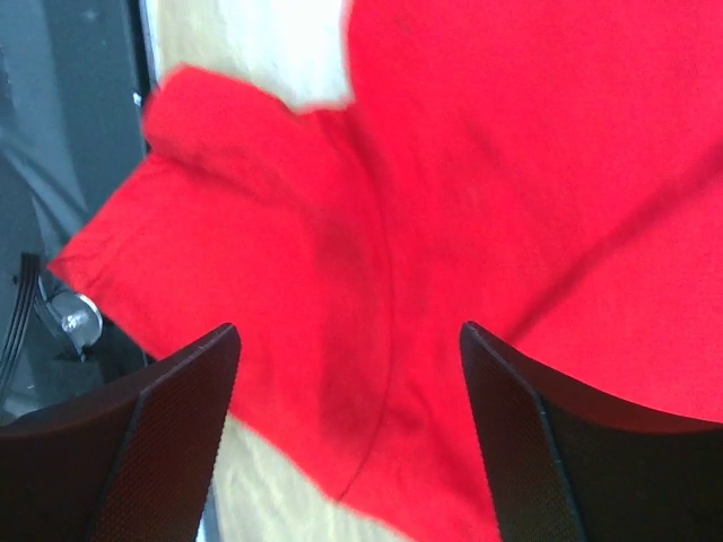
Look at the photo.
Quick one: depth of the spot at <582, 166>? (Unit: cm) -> 18 centimeters.
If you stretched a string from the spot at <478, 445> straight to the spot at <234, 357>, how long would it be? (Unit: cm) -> 13 centimeters.
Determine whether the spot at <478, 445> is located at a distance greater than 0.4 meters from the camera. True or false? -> False.
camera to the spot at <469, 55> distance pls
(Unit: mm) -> 170 millimeters.
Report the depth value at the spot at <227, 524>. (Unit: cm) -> 26 centimeters.
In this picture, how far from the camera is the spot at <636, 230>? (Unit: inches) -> 7 inches.
